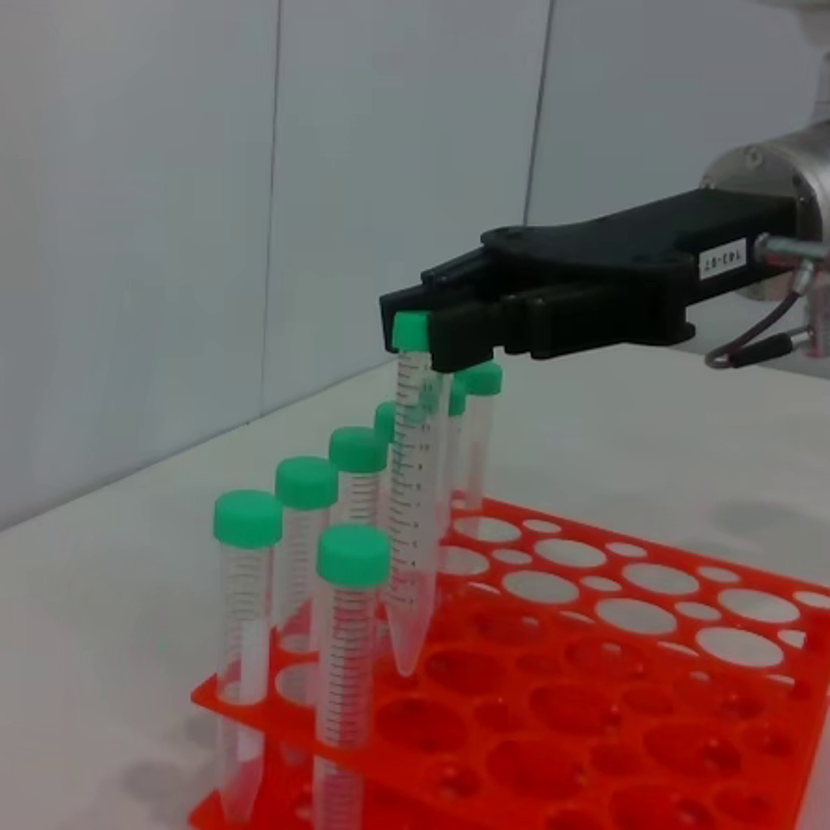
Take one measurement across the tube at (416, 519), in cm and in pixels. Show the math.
Actual size ≈ 12.1 cm
Edges: (414, 670), (421, 313)
Size in pixels = √((421 − 414)² + (670 − 313)²) = 357 px
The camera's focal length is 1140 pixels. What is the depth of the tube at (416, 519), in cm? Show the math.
Depth = focal length × actual size ÷ size in pixels = 1140 × 12.1 ÷ 357 = 38.6 cm
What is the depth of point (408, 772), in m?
0.33
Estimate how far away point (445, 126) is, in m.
0.85
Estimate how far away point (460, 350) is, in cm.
36.8
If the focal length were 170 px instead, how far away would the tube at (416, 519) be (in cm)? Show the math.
Depth = focal length × actual size ÷ size in pixels = 170 × 12.1 ÷ 357 = 5.8 cm
